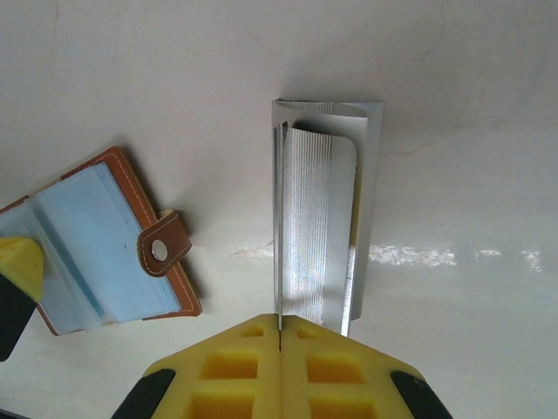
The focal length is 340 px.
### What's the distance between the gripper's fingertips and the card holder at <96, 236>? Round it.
0.16 meters

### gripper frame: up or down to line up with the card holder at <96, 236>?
down

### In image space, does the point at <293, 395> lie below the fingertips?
yes

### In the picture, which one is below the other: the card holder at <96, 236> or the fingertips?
the fingertips

